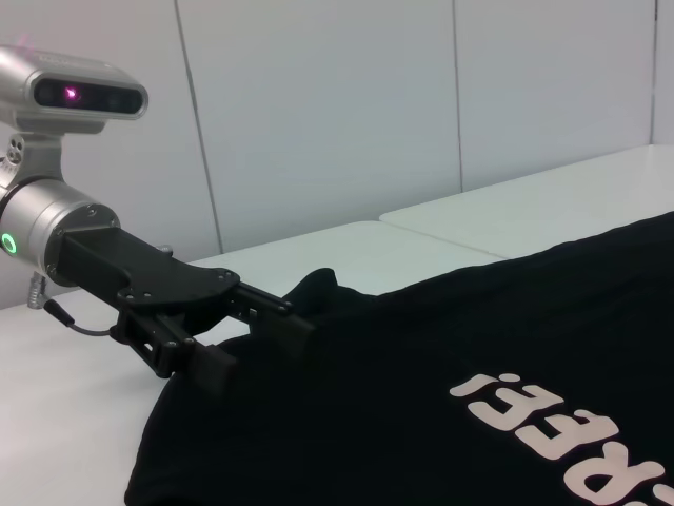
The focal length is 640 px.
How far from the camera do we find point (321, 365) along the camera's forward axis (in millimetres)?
468

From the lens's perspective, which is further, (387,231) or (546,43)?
(546,43)

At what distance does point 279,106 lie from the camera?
2.869ft

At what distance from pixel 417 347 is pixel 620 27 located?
837 mm

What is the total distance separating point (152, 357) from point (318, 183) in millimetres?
616

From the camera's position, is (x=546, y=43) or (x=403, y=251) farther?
(x=546, y=43)

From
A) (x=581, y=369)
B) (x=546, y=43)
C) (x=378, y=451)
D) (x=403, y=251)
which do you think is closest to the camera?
(x=378, y=451)

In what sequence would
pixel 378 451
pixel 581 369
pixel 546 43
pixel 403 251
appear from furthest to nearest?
1. pixel 546 43
2. pixel 403 251
3. pixel 581 369
4. pixel 378 451

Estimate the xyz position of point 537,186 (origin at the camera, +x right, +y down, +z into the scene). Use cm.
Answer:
(29.7, -10.4, 97.9)

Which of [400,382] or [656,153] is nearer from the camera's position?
[400,382]

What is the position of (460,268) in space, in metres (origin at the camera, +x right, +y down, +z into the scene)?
(0.121, 0.014, 0.655)

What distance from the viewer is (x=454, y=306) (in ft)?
1.799

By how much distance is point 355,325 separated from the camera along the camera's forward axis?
1.727ft

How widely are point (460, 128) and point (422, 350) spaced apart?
0.603 meters

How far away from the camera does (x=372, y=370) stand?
0.457 m

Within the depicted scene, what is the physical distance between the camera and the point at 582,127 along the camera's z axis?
43.12 inches

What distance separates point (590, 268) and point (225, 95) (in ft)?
1.654

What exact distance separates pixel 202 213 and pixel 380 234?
0.244 meters

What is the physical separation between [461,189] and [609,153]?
0.304 m

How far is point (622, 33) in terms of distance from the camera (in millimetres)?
1070

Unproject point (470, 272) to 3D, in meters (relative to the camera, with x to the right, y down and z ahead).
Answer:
(0.124, 0.018, 0.622)

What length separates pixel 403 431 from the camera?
38.3 centimetres

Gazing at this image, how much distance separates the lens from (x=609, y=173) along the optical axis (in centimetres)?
100.9
